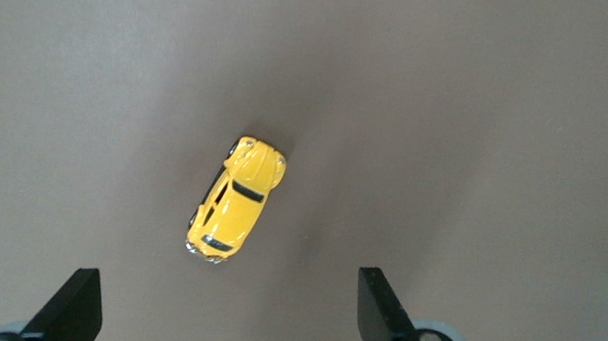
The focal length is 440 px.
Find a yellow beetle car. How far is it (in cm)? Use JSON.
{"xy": [252, 168], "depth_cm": 35.0}
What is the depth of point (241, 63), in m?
0.36
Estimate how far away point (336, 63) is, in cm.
37.2
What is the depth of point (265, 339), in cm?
39.9
